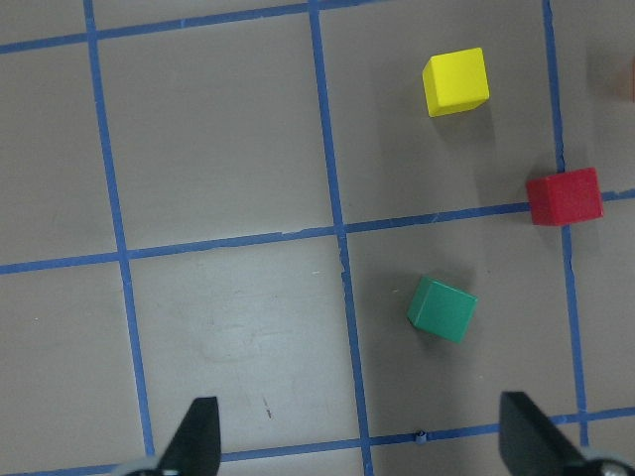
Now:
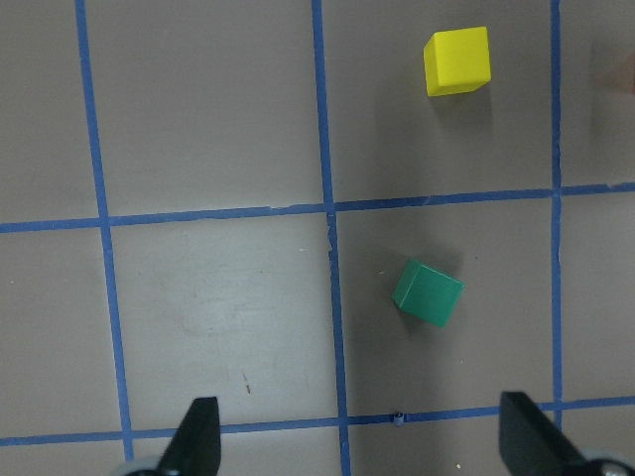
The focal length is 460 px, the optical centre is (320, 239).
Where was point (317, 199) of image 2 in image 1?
[327, 222]
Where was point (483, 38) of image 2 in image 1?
[479, 59]
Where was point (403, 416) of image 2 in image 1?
[425, 434]
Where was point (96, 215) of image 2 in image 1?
[115, 250]
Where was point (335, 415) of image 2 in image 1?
[357, 436]
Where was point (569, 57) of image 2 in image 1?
[565, 70]
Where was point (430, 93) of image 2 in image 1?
[431, 114]
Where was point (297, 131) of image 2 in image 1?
[304, 158]
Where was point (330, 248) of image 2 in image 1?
[343, 269]
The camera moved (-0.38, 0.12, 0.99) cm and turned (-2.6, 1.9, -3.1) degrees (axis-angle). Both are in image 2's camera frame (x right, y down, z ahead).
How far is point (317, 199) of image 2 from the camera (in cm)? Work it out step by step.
In image 1: (327, 222)
Lens distortion: small
Without the rotation = (327, 222) rotated by (2.6, -1.9, 3.1) degrees = (313, 201)
Parallax in x = 313 − 317 = -4 px, too small to triangulate
Depth ≈ 48.7 cm
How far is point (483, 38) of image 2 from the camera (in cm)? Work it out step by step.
In image 1: (479, 59)
Lens distortion: small
Without the rotation = (479, 59) rotated by (2.6, -1.9, 3.1) degrees = (475, 45)
Parallax in x = 475 − 483 = -8 px, too small to triangulate
Depth ≈ 42.6 cm
